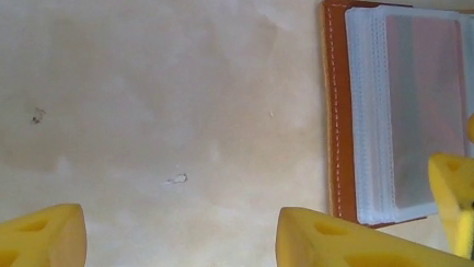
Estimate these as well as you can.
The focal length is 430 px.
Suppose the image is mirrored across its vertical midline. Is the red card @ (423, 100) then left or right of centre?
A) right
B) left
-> B
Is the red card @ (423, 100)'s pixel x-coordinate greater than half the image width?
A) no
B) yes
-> B
